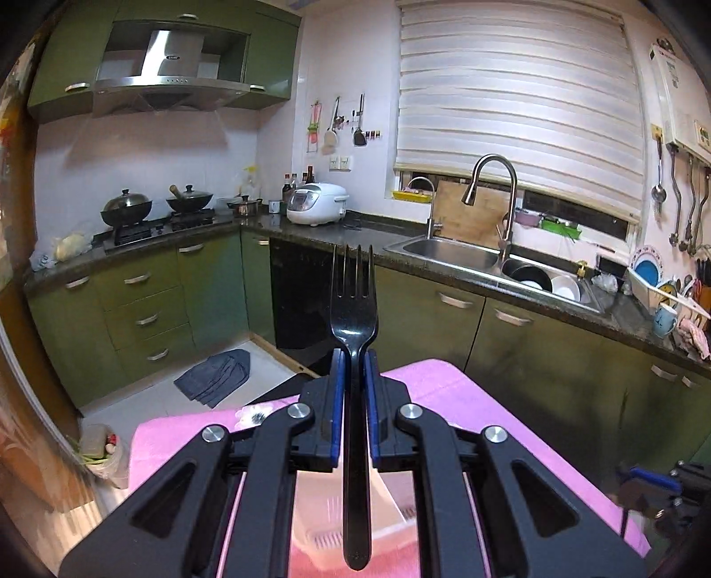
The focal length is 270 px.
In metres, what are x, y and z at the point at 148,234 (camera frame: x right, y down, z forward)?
(-1.047, -0.293, 1.092)

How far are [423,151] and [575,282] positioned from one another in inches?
39.69

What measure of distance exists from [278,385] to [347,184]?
1237 millimetres

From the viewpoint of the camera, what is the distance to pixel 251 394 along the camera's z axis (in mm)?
1303

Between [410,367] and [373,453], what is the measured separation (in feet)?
1.50

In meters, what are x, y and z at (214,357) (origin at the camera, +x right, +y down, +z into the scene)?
(-0.860, 0.409, 1.520)

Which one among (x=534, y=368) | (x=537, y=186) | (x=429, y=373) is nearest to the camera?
(x=429, y=373)

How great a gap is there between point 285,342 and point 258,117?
1.73 metres

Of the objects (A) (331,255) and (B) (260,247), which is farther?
(B) (260,247)

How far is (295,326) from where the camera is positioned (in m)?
1.37

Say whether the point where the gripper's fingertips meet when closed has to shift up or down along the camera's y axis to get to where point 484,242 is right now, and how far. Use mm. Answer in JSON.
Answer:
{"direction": "up", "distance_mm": 258}

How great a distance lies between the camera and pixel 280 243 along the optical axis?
1.25 m

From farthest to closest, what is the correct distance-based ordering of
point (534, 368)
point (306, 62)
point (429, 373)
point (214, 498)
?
point (306, 62) → point (534, 368) → point (429, 373) → point (214, 498)

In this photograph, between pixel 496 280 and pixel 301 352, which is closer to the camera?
pixel 496 280

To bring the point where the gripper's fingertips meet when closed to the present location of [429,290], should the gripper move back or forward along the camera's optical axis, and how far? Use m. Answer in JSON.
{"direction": "forward", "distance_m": 0.721}

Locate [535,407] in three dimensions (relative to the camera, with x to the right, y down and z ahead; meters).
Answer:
(0.604, 0.383, 0.703)

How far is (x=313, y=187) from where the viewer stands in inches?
50.96

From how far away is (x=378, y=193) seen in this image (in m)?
1.49

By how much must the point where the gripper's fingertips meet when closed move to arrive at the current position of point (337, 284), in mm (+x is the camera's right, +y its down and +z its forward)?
(-8, -39, 18)

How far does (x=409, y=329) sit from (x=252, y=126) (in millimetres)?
1935

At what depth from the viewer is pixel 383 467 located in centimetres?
6.5

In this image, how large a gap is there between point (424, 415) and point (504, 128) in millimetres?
1455

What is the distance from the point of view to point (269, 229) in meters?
1.29

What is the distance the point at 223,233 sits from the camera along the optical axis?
1344 millimetres

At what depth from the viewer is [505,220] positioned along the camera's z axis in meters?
1.07

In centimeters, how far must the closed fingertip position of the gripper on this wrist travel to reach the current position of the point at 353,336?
1.3

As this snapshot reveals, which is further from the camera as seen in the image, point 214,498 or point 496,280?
point 496,280
